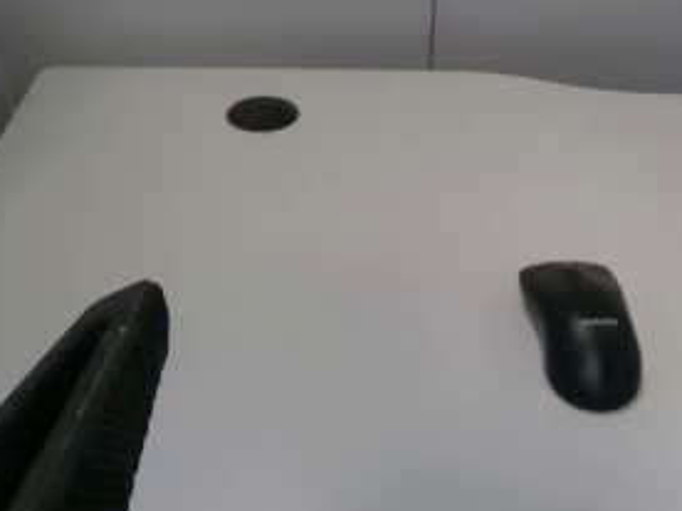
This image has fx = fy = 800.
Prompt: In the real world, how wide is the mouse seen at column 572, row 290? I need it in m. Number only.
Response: 0.051

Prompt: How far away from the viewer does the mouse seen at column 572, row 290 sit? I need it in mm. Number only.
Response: 469

